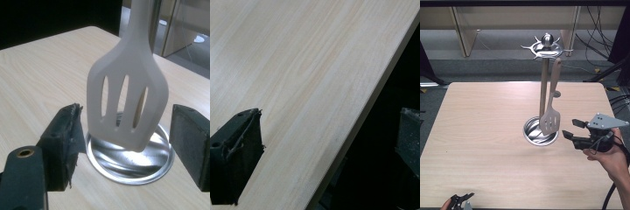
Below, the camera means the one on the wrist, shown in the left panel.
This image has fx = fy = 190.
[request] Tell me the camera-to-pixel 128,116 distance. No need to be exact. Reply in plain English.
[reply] That's 7 in.
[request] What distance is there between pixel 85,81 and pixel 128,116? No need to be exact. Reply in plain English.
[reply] Just about 11 in.
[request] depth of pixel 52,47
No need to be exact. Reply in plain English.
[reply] Somewhere near 22 in.
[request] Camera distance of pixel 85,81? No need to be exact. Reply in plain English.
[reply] Approximately 18 in.
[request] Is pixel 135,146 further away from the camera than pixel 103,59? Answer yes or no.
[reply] Yes.
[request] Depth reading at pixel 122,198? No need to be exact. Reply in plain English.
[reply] That's 10 in.
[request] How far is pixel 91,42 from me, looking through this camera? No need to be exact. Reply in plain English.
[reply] Looks like 24 in.
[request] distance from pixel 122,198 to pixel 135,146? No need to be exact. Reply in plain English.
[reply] Approximately 5 in.
